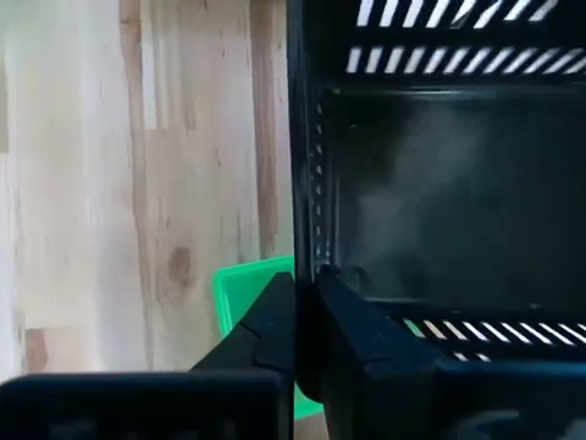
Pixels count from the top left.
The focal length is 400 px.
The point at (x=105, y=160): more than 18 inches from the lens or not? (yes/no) No.
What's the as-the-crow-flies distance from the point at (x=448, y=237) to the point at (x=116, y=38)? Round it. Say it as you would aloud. Eleven inches.
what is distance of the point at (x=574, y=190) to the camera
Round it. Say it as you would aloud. Seven inches.
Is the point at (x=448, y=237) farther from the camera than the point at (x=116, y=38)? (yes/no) No.
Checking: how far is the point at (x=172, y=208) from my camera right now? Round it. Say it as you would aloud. Twelve inches.
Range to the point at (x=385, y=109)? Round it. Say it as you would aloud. Seven inches.
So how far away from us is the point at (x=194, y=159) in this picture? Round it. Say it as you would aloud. Twelve inches.
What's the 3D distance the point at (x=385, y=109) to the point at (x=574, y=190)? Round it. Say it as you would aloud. Three inches.
